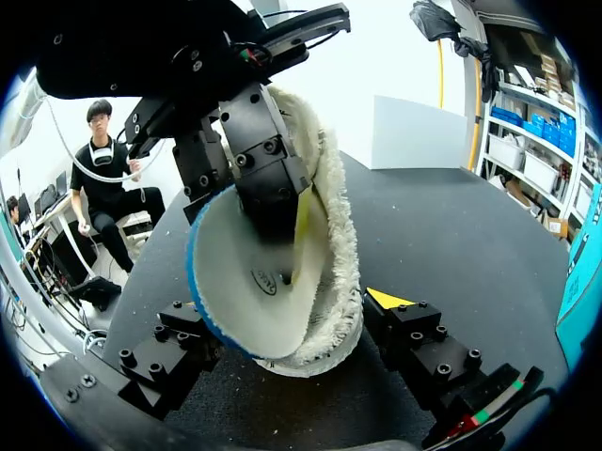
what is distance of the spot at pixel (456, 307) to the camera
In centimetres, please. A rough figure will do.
11 centimetres.
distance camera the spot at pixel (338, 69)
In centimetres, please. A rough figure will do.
109 centimetres.
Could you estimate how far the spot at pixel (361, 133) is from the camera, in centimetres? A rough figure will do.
34 centimetres.
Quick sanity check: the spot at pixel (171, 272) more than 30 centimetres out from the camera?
Nope.
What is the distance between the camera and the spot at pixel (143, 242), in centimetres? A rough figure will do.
132 centimetres.
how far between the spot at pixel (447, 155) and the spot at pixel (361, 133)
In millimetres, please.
228 millimetres.
